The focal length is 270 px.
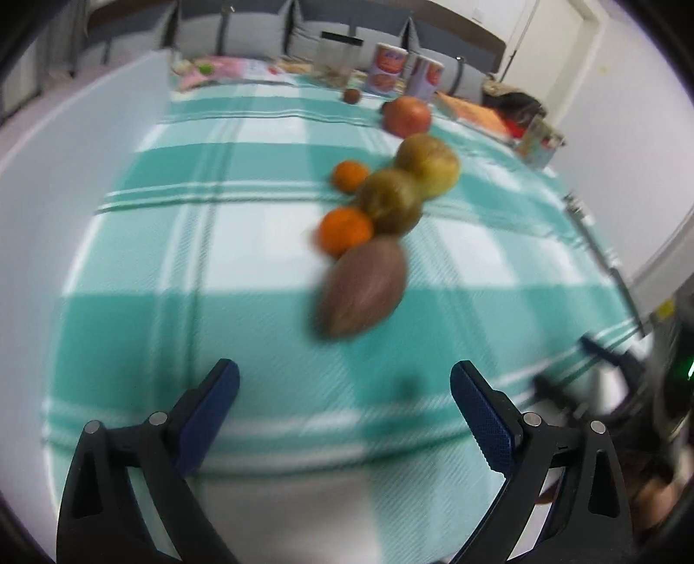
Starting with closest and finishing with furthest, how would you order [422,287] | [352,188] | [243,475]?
1. [243,475]
2. [422,287]
3. [352,188]

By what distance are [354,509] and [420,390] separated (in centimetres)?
7.2

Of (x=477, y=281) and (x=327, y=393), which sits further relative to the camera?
(x=477, y=281)

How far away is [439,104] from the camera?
51.1 centimetres

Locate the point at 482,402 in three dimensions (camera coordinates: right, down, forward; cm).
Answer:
(5.0, 4.1, 8.0)

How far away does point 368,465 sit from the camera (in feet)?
0.35

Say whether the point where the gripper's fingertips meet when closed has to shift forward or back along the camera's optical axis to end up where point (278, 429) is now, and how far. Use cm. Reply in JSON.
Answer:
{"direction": "back", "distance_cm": 2.4}

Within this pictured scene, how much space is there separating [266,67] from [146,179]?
0.35 metres

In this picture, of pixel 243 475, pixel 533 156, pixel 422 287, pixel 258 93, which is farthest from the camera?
pixel 533 156

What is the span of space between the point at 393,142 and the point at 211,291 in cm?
28.4

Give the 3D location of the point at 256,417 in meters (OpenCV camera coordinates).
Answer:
(-0.039, 0.060, 0.108)

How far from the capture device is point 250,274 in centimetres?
14.9

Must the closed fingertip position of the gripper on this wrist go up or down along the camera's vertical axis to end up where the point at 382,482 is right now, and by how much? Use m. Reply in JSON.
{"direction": "down", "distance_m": 0.058}

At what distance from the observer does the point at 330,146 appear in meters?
0.26

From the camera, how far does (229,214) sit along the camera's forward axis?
0.17 meters

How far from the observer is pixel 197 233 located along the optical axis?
156 millimetres

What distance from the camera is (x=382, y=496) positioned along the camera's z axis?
0.10m

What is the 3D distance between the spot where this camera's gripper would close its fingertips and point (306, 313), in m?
0.03

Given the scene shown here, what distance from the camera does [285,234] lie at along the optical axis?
0.567 ft

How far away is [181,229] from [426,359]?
177 mm

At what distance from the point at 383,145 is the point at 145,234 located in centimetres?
26.9

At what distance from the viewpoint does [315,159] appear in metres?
0.23

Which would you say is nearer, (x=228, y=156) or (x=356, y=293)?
(x=356, y=293)

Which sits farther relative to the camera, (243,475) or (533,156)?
(533,156)

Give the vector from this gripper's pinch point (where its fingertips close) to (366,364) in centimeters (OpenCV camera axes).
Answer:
(1.2, 0.5, 0.5)

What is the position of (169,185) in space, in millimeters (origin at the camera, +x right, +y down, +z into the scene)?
(-143, -84, 176)

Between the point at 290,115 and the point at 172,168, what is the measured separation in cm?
17.6
